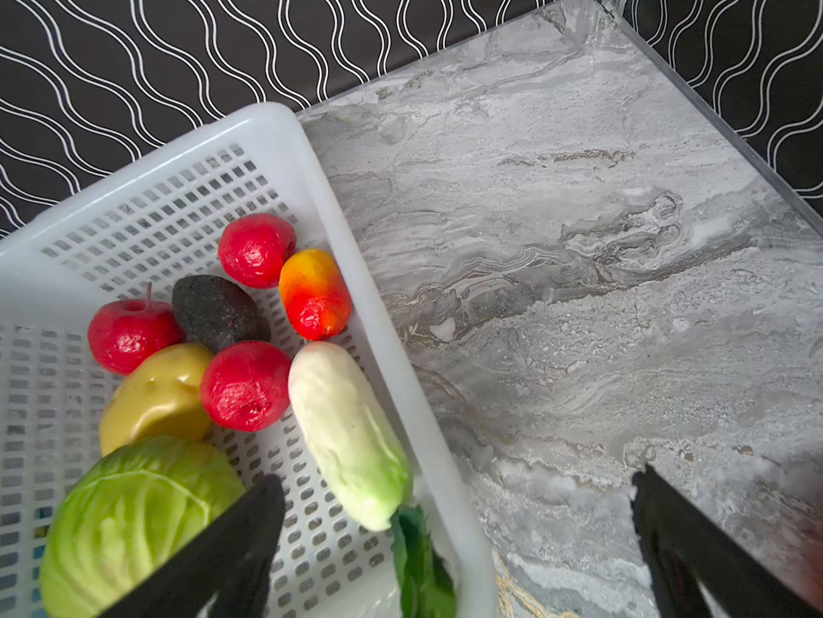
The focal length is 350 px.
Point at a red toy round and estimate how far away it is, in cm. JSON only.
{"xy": [258, 237], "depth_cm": 28.2}
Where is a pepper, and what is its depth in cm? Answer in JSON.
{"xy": [156, 405], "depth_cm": 24.0}
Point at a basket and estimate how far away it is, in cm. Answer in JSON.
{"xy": [138, 230], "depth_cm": 28.6}
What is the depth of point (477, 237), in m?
0.318
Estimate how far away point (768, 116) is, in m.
0.338
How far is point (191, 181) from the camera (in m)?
0.283
